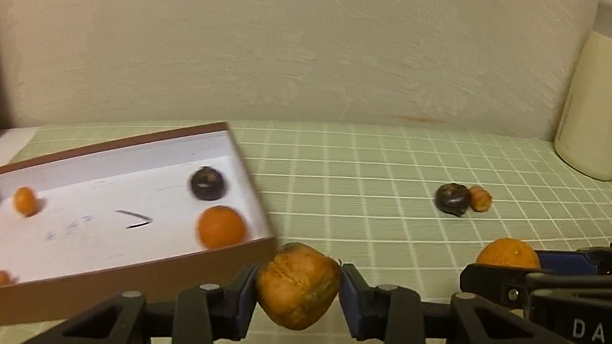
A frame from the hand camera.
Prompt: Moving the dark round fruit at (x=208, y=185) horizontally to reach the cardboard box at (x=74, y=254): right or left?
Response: Left.

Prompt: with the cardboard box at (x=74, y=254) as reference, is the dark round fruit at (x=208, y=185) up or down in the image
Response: Up.

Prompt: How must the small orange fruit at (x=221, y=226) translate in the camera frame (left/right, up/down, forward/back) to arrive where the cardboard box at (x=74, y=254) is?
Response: 5.7 in to the left, then 1.2 in down, then 0.0 in forward.

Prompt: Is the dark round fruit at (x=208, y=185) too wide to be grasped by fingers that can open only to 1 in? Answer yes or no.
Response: Yes.

